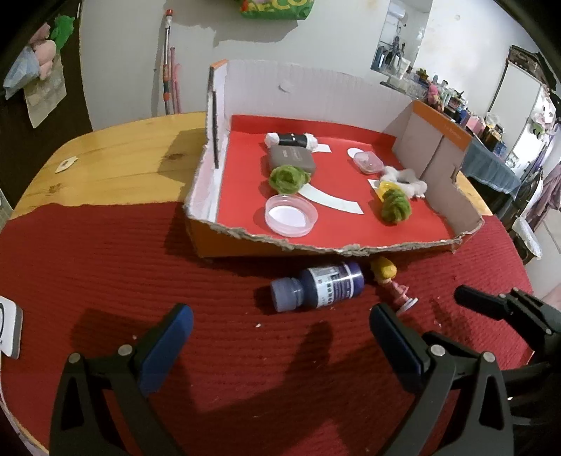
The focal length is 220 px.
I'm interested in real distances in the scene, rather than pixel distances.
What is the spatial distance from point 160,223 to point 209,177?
59 mm

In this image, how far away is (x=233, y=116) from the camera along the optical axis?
0.243 m

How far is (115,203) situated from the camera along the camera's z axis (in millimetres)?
175

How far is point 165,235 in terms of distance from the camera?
0.524 ft

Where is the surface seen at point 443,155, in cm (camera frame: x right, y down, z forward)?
(21.3, -11.4, 20.4)

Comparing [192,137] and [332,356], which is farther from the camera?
[192,137]

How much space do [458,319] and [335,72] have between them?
0.323 meters

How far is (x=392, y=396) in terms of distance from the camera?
105 mm

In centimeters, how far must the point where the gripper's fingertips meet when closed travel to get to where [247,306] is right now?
2.4

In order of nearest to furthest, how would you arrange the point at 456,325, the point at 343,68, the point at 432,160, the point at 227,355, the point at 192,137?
1. the point at 227,355
2. the point at 456,325
3. the point at 432,160
4. the point at 192,137
5. the point at 343,68

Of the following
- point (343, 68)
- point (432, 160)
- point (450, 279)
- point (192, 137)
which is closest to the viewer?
point (450, 279)

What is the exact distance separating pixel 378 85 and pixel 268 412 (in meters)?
0.379

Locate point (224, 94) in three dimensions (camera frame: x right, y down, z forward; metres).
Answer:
(-0.071, -0.185, 0.216)

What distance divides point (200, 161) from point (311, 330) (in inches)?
5.63

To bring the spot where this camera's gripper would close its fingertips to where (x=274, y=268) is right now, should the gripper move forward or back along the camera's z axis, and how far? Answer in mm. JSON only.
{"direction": "forward", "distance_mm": 25}

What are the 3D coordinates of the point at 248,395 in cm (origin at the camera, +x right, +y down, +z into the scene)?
(-1.9, 9.0, 10.2)

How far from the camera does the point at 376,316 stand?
0.324ft

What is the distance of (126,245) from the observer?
14.8cm

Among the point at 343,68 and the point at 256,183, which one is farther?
the point at 343,68

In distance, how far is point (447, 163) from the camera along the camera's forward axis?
199 millimetres

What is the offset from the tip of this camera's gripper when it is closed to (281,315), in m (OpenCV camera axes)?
(0.000, 0.013, 0.005)

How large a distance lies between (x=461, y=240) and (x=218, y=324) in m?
0.196

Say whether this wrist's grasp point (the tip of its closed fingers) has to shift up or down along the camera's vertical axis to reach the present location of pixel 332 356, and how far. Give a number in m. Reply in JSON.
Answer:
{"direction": "down", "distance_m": 0.039}

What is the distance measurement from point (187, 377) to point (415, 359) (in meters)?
0.121

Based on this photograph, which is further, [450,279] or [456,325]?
[450,279]

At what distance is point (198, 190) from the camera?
0.437ft

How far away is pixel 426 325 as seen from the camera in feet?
0.457
